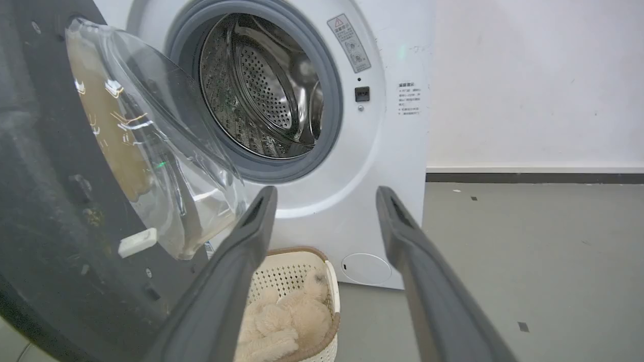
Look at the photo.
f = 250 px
- Compare the depth of the cream basket located at (288, 275) and pixel (473, 173). Which is farther?
= pixel (473, 173)
- Estimate how far from the lens pixel (556, 130) is. (in millimetres)
= 770
- depth of pixel (475, 27)
(in millimetres)
= 688
- Let me know the depth of pixel (231, 83). (in millimetres)
= 815
- depth of pixel (314, 83)
(in millimetres)
= 766
